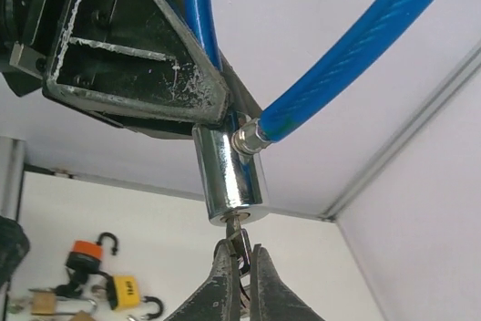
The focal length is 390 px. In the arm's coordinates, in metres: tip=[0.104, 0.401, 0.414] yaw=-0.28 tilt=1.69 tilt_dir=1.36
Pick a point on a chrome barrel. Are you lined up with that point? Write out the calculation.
Chrome barrel: at (225, 176)
Going straight down, the gripper lands: below the picture
Error right in the picture ≈ -0.019 m
Error up in the picture ≈ 0.014 m
Picture right, in the arm's axes = (cos(yaw), sin(yaw)) = (cos(-0.28), sin(-0.28)) = (0.961, -0.276)
Picture up, in the arm's axes = (-sin(yaw), cos(yaw)) = (0.276, 0.961)
Move = error right * picture right + error up * picture up = -0.019 * (0.961, -0.276) + 0.014 * (0.276, 0.961) = (-0.014, 0.019) m
New position = tip + move = (0.104, 0.401) + (-0.014, 0.019) = (0.090, 0.420) m
Distance to move = sqrt((-0.014)^2 + 0.019^2) = 0.024 m
Lined up (within 0.02 m)? 0.024 >= 0.02, so no
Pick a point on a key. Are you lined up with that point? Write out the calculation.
Key: at (234, 228)
Going straight down, the gripper lands: below the picture
Error right in the picture ≈ -0.009 m
Error up in the picture ≈ 0.002 m
Picture right, in the arm's axes = (cos(yaw), sin(yaw)) = (cos(-0.28), sin(-0.28)) = (0.961, -0.276)
Picture up, in the arm's axes = (-sin(yaw), cos(yaw)) = (0.276, 0.961)
Move = error right * picture right + error up * picture up = -0.009 * (0.961, -0.276) + 0.002 * (0.276, 0.961) = (-0.008, 0.004) m
New position = tip + move = (0.104, 0.401) + (-0.008, 0.004) = (0.096, 0.405) m
Distance to move = sqrt((-0.008)^2 + 0.004^2) = 0.009 m
Lined up (within 0.02 m)? 0.009 < 0.02, so yes
